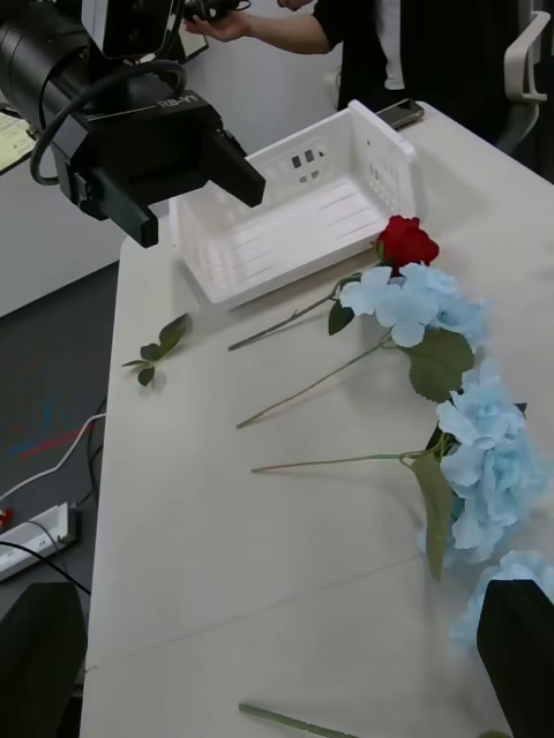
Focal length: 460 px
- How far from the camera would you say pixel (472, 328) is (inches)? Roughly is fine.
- 18 inches
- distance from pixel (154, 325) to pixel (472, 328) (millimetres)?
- 521 millimetres
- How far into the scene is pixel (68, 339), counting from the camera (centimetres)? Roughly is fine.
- 230 centimetres
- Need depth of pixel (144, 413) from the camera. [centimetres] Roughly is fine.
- 65 centimetres
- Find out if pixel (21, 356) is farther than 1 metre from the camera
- yep
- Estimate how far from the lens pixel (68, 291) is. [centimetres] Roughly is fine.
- 263 centimetres
